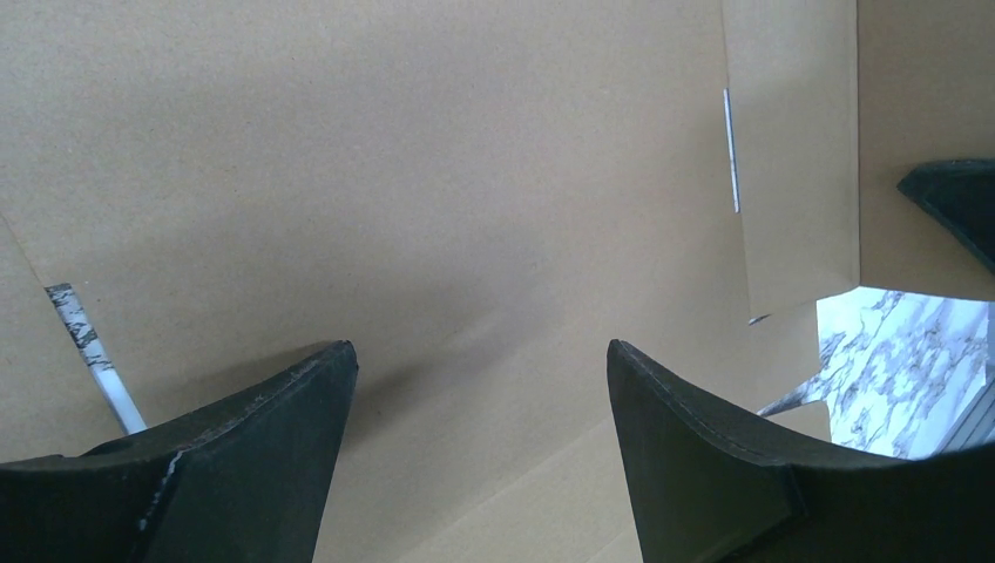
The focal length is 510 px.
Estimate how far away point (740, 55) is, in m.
0.23
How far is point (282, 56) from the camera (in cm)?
13.3
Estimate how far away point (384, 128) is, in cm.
15.1
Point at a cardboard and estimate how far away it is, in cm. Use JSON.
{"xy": [415, 178], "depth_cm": 15.8}
